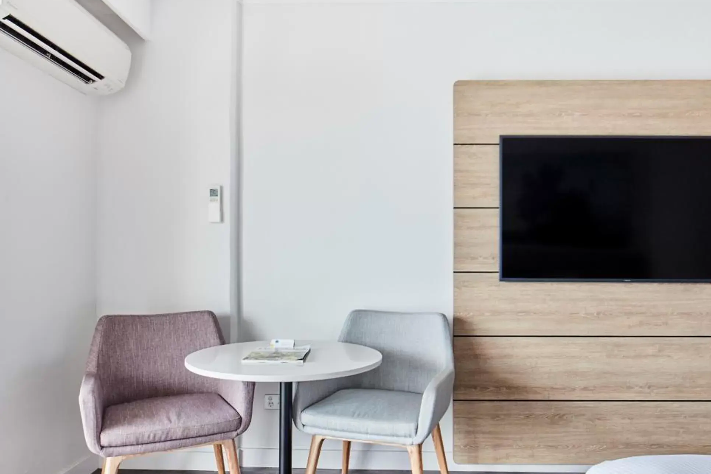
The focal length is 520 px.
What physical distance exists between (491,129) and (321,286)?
1.17 meters

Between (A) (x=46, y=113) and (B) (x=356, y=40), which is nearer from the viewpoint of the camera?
(A) (x=46, y=113)

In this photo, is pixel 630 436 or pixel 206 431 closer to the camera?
pixel 206 431

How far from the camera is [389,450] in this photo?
102 inches

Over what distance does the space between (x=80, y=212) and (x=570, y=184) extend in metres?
2.41

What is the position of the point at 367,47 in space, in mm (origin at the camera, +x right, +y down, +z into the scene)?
(65, -973, 2776)

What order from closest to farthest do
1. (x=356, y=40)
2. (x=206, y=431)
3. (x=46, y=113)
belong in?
(x=206, y=431), (x=46, y=113), (x=356, y=40)

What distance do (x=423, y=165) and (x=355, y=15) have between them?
0.85 metres

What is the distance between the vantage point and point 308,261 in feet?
8.87

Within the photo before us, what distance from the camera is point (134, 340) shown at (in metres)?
2.33

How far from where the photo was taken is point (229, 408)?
2.05 metres

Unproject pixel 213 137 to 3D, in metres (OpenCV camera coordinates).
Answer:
(-0.72, -0.50, 2.68)

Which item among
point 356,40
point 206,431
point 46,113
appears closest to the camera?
point 206,431

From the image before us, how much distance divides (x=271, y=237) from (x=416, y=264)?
0.76 meters

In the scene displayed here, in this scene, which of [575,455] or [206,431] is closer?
[206,431]

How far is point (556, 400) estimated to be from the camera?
2.54 m

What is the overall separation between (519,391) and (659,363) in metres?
0.70

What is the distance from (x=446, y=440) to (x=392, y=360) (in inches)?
22.0

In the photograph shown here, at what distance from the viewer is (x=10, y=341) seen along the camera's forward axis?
2.02 metres

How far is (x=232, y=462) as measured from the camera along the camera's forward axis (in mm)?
1924

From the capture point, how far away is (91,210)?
2.65 m

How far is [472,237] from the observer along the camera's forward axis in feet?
8.57

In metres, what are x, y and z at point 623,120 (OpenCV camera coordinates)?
(1.33, -0.57, 2.62)
